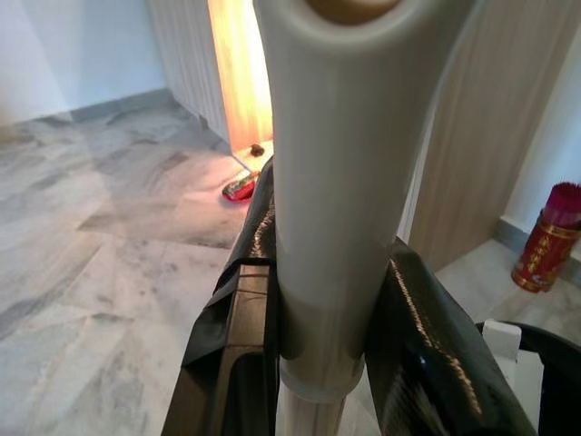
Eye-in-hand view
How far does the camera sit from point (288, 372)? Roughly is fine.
9 centimeters, roughly.
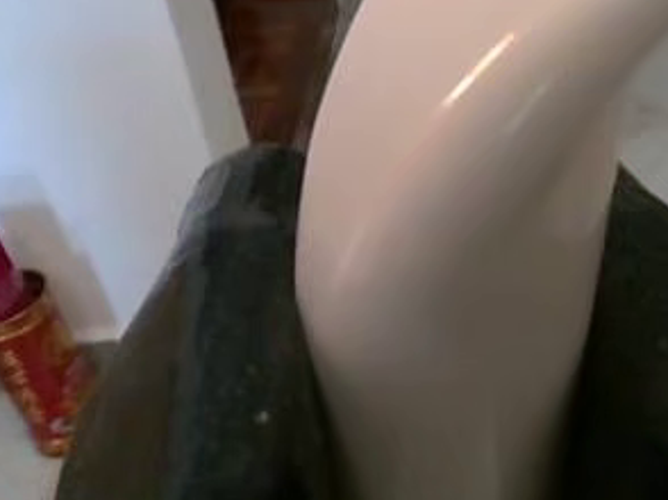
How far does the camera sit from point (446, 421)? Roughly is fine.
6 centimeters, roughly.
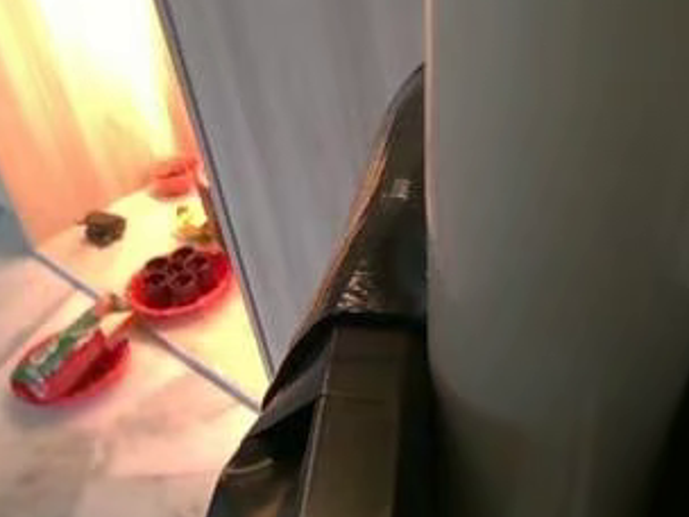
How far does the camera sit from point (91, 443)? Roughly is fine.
120 centimeters, roughly.
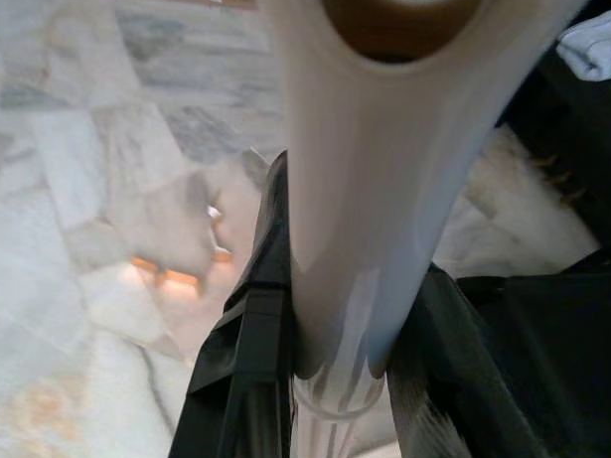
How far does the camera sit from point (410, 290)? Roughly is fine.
6 centimeters, roughly.
